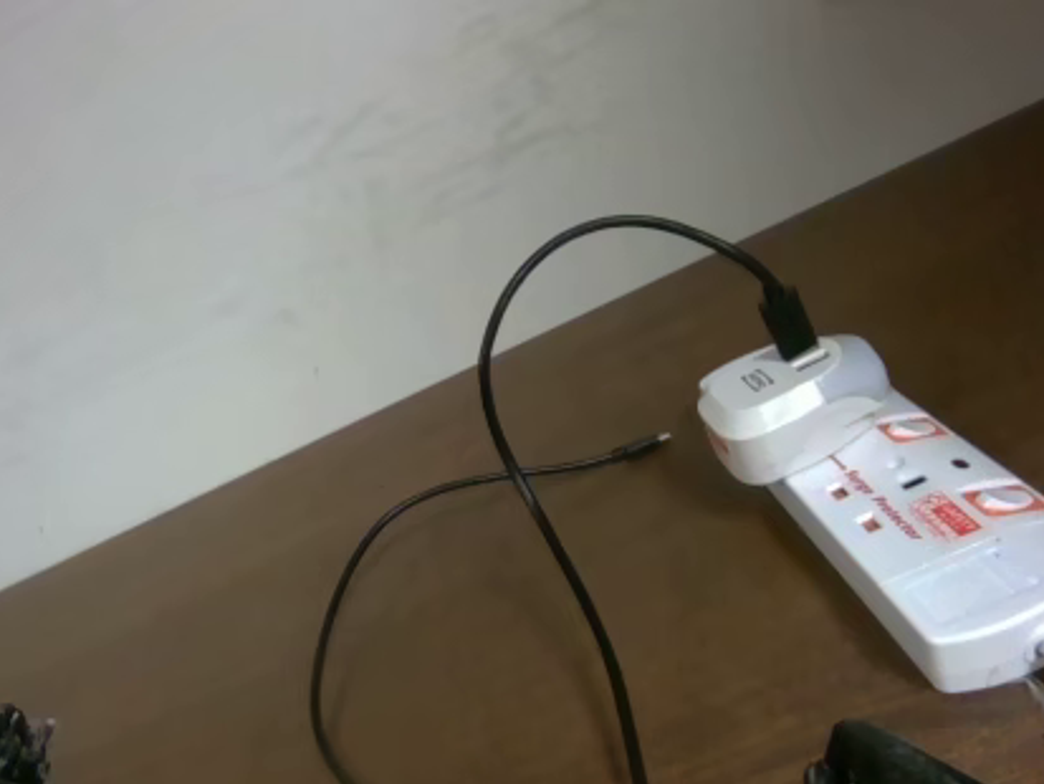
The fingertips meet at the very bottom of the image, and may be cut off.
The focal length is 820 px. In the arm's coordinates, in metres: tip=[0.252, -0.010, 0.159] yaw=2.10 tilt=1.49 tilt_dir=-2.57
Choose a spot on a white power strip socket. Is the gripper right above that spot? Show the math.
White power strip socket: at (946, 529)
Going straight down, the gripper lands: below the image
Offset right in the image ~ 0.119 m
Offset up in the image ~ 0.161 m
Image right, in the arm's axes = (cos(yaw), sin(yaw)) = (cos(2.10), sin(2.10)) = (-0.505, 0.863)
Image up, in the arm's axes = (-sin(yaw), cos(yaw)) = (-0.863, -0.505)
Move = offset right * image right + offset up * image up = 0.119 * (-0.505, 0.863) + 0.161 * (-0.863, -0.505) = (-0.199, 0.021) m
Goal = tip + move = (0.252, -0.010) + (-0.199, 0.021) = (0.053, 0.011) m
Length of the move = sqrt((-0.199)**2 + 0.021**2) = 0.200 m
Lined up (within 0.02 m)? 0.200 >= 0.02, so no
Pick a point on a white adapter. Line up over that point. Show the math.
White adapter: at (787, 403)
Going straight down, the gripper lands: below the image
Offset right in the image ~ 0.095 m
Offset up in the image ~ 0.224 m
Image right, in the arm's axes = (cos(yaw), sin(yaw)) = (cos(2.10), sin(2.10)) = (-0.505, 0.863)
Image up, in the arm's axes = (-sin(yaw), cos(yaw)) = (-0.863, -0.505)
Move = offset right * image right + offset up * image up = 0.095 * (-0.505, 0.863) + 0.224 * (-0.863, -0.505) = (-0.241, -0.031) m
Goal = tip + move = (0.252, -0.010) + (-0.241, -0.031) = (0.011, -0.041) m
Length of the move = sqrt((-0.241)**2 + (-0.031)**2) = 0.243 m
Lined up before the move (within 0.02 m)? 0.243 >= 0.02, so no
